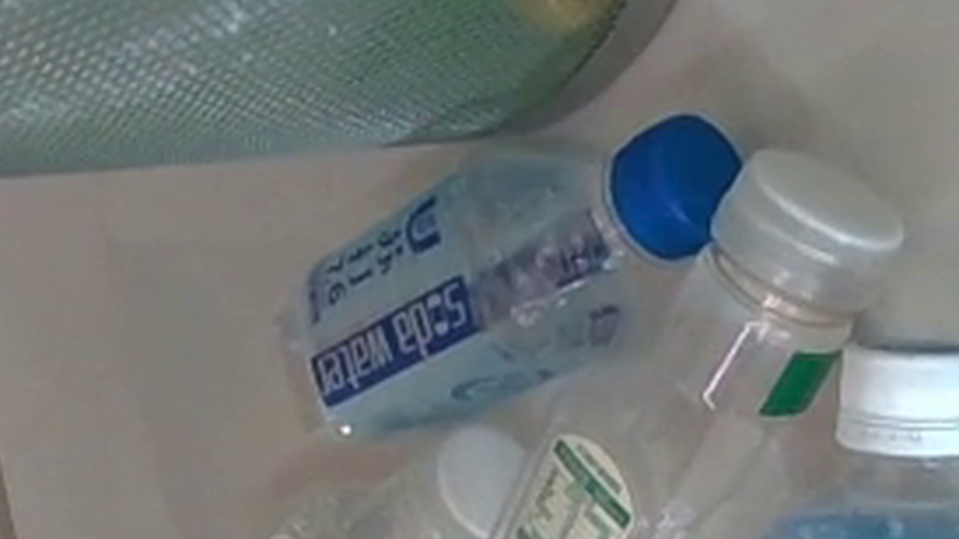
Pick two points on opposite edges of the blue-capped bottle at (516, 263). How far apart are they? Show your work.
Physical size ≈ 6.1 cm
Edges: (472, 156), (562, 372)
Size in the image = sqrt((562 - 472)^2 + (372 - 156)^2) = 234 px
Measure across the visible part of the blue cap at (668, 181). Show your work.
Physical size ≈ 3.4 cm
Edges: (640, 247), (698, 116)
Size in the image = sqrt((698 - 640)^2 + (247 - 116)^2) = 143 px
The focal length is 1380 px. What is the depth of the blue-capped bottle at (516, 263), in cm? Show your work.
Depth = focal length * physical size / size in the image = 1380 * 6.1 / 234 = 36.0 cm
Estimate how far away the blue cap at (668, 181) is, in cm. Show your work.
Depth = focal length * physical size / size in the image = 1380 * 3.4 / 143 = 32.8 cm
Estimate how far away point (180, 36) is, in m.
0.281
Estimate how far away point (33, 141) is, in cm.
29.9
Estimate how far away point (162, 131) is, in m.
0.315
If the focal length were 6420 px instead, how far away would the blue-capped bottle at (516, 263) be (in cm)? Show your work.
Depth = focal length * physical size / size in the image = 6420 * 6.1 / 234 = 167.4 cm
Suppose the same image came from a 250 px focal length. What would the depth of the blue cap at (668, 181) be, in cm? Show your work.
Depth = focal length * physical size / size in the image = 250 * 3.4 / 143 = 5.9 cm
